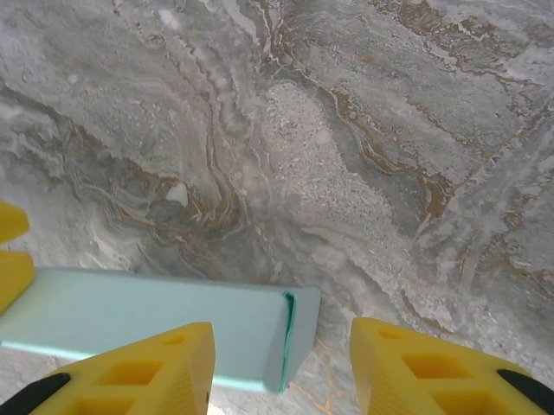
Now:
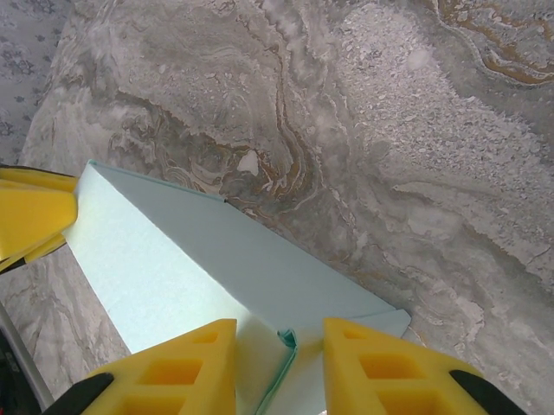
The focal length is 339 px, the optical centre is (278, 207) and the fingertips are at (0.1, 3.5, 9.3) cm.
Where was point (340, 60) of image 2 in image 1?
[264, 122]
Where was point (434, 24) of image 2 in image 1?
[334, 115]
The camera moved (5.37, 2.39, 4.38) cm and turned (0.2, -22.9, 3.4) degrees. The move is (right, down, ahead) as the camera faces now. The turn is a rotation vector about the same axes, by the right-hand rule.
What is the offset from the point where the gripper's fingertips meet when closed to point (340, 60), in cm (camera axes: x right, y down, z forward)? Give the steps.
In image 1: (264, 122)
Lens distortion: small
Without the rotation = (264, 122) rotated by (-0.2, 22.9, -3.4) degrees = (399, 115)
Shift in x = 399 - 340 = 59 px
Pixels from centre = 399 - 278 = 121 px
Depth = (focal length * move right - pixels from centre * move ahead) / shift = (339 * 5.37 - 121 * 4.38) / 59 = (1820.43 - 529.98) / 59 = 1290.45 / 59 = 21.9 cm
Right of the camera = (x - centre x) * depth / focal length = (340 - 278) * 21.9 / 339 = 4.0 cm
Down from the camera = (y - centre y) * depth / focal length = (60 - 207) * 21.9 / 339 = -9.5 cm
Offset = (right, down, depth) - fingertips = (4.0, -9.5, 21.9) - (0.1, 3.5, 9.3) = (3.9, -13.0, 12.6) cm
Between the fingers? no
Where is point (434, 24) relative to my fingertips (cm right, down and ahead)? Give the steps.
In image 1: (334, 115)
Lens distortion: small
Without the rotation = (334, 115) rotated by (-0.2, 22.9, -3.4) degrees = (485, 93)
Shift in y = 93 - 24 = 69 px
Pixels from centre = 93 - 207 = -114 px
Depth = (focal length * move down - pixels from centre * move ahead) / shift = (339 * 2.39 - (-114) * 4.38) / 69 = (810.21 - (-499.32)) / 69 = 1309.53 / 69 = 19.0 cm
Right of the camera ~ 8.9 cm
Down from the camera ~ -10.4 cm
Offset = (right, down, depth) - fingertips = (8.9, -10.4, 19.0) - (0.1, 3.5, 9.3) = (8.8, -13.9, 9.7) cm
Between the fingers? no
